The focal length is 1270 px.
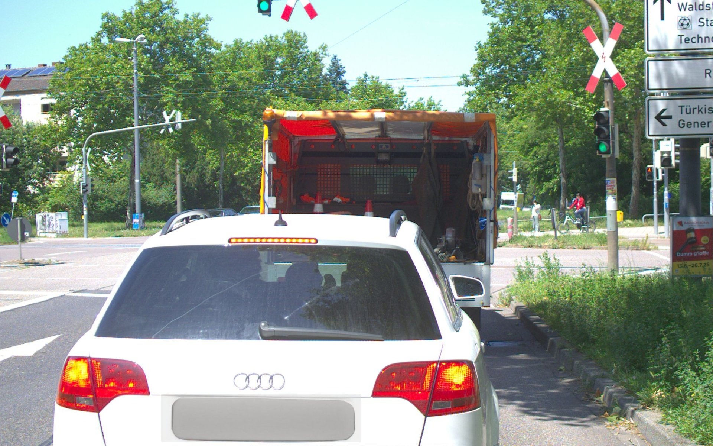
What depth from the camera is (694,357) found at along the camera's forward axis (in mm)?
8802

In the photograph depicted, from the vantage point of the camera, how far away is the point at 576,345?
40.2 feet

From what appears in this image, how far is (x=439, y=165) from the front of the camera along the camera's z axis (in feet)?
44.5

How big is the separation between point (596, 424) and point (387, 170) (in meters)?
6.72

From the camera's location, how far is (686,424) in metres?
7.87

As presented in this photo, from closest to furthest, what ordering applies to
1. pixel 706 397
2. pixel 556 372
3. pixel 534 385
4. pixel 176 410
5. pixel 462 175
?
pixel 176 410 → pixel 706 397 → pixel 534 385 → pixel 556 372 → pixel 462 175

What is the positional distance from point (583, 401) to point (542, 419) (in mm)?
956

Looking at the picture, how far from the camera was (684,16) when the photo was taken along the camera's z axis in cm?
1835

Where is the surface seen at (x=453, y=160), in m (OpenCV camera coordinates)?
(1.17, -0.69, 15.03)

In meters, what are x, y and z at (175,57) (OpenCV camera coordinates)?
(-10.72, -9.59, 76.47)

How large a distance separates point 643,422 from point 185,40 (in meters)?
70.1

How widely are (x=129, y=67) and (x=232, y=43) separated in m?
8.31

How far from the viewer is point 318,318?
6031 millimetres

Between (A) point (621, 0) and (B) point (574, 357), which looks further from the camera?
(A) point (621, 0)

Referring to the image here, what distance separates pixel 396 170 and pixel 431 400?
10.6 meters

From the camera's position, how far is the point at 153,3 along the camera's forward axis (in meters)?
76.6

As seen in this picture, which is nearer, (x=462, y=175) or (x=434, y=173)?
(x=434, y=173)

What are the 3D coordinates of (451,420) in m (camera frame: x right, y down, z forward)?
(0.33, 0.69, 4.38)

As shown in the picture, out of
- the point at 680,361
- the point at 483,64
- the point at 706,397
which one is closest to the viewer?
the point at 706,397

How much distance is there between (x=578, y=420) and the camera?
8.83m

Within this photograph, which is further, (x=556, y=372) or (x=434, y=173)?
(x=434, y=173)

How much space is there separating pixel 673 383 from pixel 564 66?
189 feet

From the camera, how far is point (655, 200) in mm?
67349
